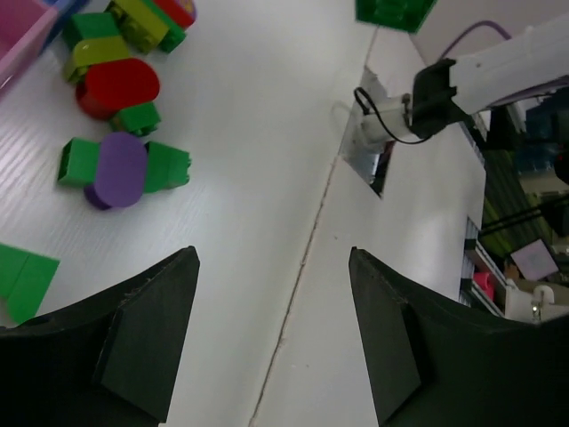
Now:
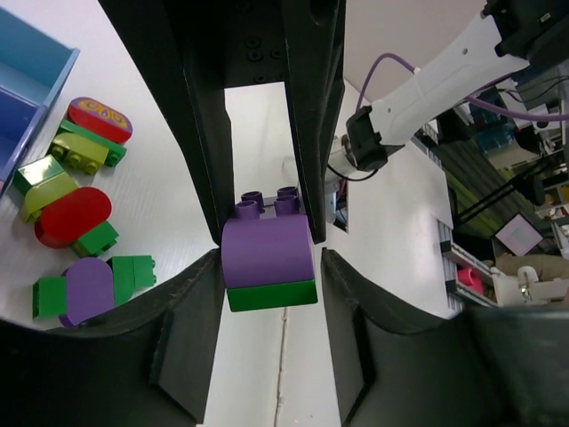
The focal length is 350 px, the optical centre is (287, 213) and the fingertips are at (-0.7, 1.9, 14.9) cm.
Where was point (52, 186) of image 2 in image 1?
[103, 46]
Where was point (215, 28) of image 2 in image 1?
out of view
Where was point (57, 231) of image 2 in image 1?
[100, 94]
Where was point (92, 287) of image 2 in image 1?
[124, 165]
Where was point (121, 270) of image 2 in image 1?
[156, 159]
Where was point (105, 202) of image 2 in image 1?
[154, 82]
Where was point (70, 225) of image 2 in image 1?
[115, 93]
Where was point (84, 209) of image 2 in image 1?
[131, 81]
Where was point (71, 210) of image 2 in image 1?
[118, 77]
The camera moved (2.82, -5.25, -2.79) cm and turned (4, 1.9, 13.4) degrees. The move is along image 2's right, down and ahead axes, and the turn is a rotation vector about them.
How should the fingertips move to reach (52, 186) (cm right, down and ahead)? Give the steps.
Same point in image 1: (103, 46)
Lens distortion: small
With the camera's turn undone = (103, 46) rotated by (-4, -1.9, -13.4) degrees = (62, 119)
Shift in y = 119 - 186 = -67 px
Pixels from centre = 119 - 213 = -94 px
Depth = (focal length * move down - pixels from centre * move ahead) / shift = (350 * (-5.25) - (-94) * (-2.79)) / (-67) = (-1837.5 - 262.26) / (-67) = -2099.76 / (-67) = 31.3 cm
Right of the camera: about -21.4 cm
Down from the camera: about -2.5 cm
From the fingertips = (right, down, depth) - fingertips = (-21.4, -2.5, 31.3) - (-0.7, 1.9, 14.9) = (-20.7, -4.4, 16.4) cm
If I closed now, would that point be between the fingertips? no
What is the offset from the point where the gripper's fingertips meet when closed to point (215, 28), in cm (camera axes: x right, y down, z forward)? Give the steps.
Same point in image 1: out of view, so can't triangulate
Depth: about 13.5 cm
Right of the camera = (x - centre x) * depth / focal length = (215 - 287) * 13.5 / 350 = -2.8 cm
Down from the camera = (y - centre y) * depth / focal length = (28 - 213) * 13.5 / 350 = -7.1 cm
From the fingertips = (right, down, depth) - fingertips = (-2.8, -7.1, 13.5) - (-0.7, 1.9, 14.9) = (-2.1, -9.0, -1.4) cm
If I closed now, would that point be between the fingertips? no
